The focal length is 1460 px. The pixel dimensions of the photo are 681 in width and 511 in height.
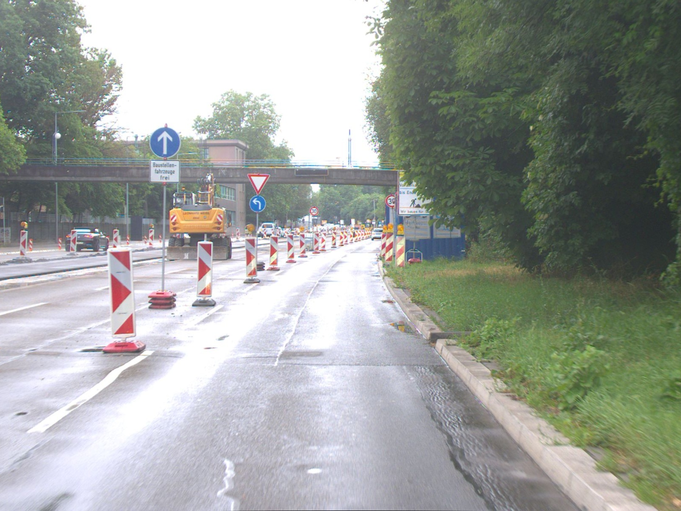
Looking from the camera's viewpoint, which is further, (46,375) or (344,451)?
(46,375)

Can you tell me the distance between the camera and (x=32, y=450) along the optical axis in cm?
988

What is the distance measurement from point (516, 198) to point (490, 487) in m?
19.6

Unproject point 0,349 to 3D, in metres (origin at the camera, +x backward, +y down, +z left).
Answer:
(-17.39, 1.12, 4.05)

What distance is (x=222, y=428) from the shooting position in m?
11.0

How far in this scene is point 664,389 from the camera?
10806 millimetres

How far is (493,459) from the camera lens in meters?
9.61

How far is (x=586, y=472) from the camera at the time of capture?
8400 millimetres

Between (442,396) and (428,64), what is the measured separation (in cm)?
1561

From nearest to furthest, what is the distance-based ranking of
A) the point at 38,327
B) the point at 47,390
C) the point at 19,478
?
the point at 19,478
the point at 47,390
the point at 38,327

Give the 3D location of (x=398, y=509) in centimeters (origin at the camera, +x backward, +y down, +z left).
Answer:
(-799, 138, -32)

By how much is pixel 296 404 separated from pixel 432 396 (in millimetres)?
1488

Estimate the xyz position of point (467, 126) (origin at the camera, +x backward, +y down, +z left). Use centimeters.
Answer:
(-2920, -256, -256)

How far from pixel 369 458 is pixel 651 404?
1.89m

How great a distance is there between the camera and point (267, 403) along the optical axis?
41.4 feet

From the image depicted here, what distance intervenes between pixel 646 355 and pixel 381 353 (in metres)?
4.84

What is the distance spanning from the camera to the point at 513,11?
18270 millimetres

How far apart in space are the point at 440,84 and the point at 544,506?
2056 cm

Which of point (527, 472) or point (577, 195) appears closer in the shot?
point (527, 472)

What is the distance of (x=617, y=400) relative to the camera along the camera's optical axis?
9.79 metres

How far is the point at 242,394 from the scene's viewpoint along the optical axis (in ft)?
43.4

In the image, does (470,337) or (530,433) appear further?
(470,337)

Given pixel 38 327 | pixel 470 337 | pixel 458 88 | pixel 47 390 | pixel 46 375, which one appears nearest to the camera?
pixel 47 390
